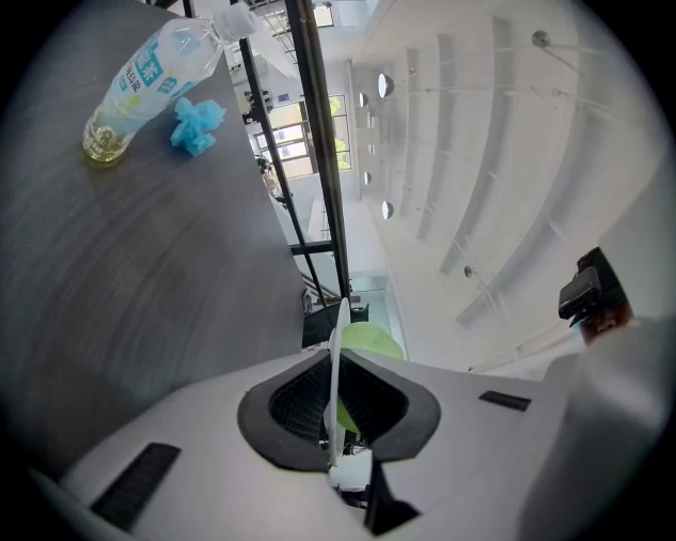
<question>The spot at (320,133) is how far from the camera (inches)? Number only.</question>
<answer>18.1</answer>
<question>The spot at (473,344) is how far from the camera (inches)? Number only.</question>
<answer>103.0</answer>
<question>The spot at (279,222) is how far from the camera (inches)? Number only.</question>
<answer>26.0</answer>
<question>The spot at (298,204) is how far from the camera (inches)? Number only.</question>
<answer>232.8</answer>
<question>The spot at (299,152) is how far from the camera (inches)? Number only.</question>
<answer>201.9</answer>
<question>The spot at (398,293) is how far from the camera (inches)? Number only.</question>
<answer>181.0</answer>
